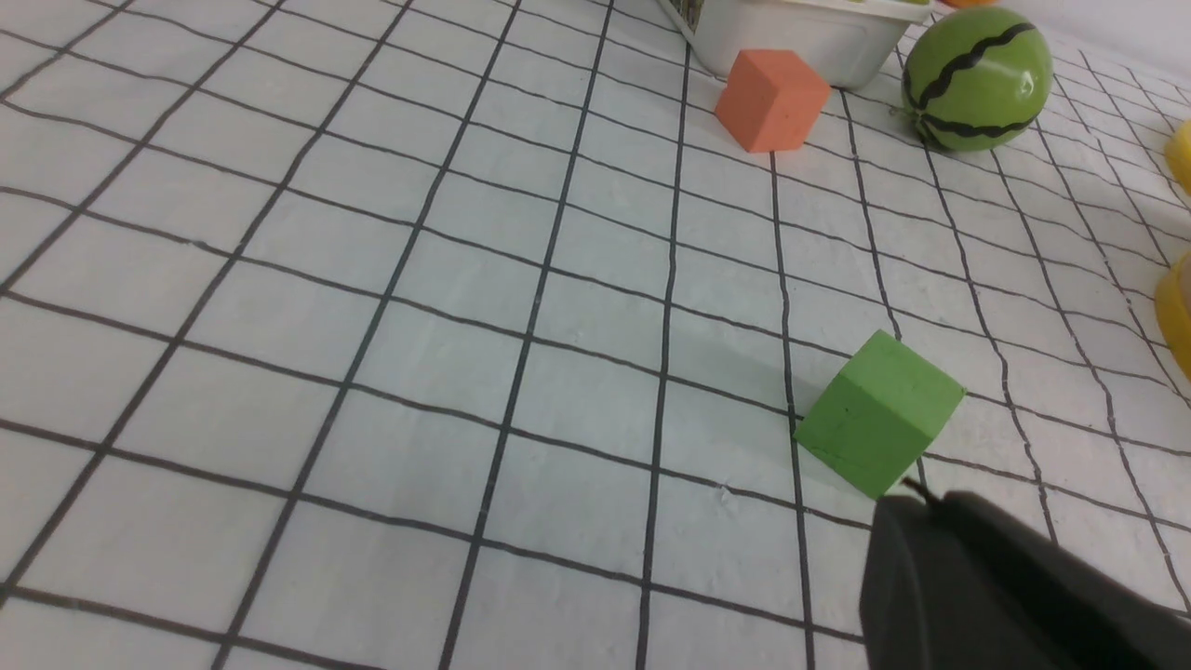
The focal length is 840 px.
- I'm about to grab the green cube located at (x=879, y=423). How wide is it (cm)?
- roughly 3.5 centimetres
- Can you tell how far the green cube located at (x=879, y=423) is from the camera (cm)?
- That's 26.8 centimetres.
